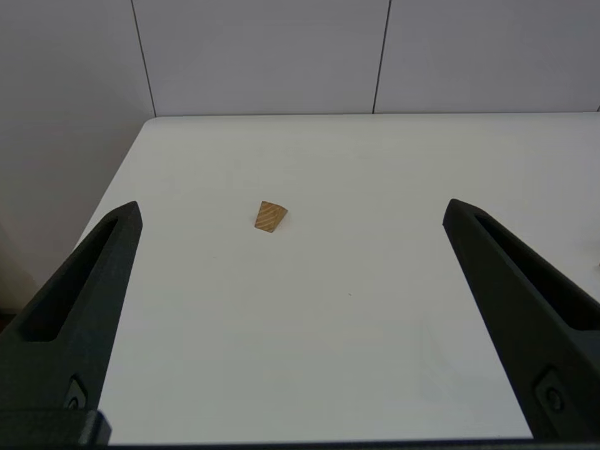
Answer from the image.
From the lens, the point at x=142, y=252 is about 45 cm away.
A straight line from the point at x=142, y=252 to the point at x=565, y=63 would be 74 cm long.
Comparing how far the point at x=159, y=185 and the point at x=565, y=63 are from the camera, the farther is the point at x=565, y=63.
